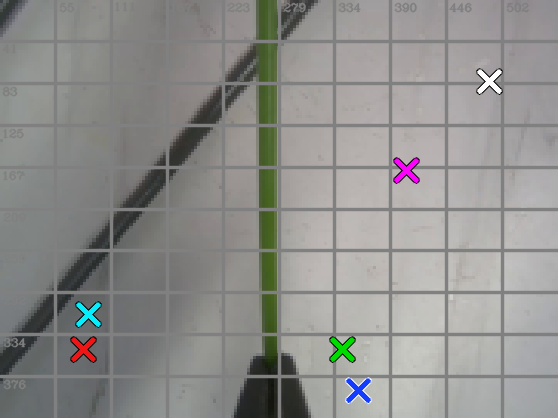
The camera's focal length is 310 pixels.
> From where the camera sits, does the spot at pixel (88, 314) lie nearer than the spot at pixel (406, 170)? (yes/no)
no
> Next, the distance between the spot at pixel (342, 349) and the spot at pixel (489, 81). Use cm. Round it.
18
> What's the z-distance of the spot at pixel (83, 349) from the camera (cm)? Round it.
24
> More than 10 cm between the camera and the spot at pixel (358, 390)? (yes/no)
yes
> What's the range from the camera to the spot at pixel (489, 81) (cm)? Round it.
19
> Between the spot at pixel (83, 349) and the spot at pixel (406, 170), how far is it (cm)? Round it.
26
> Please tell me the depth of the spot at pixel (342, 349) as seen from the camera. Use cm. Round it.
21
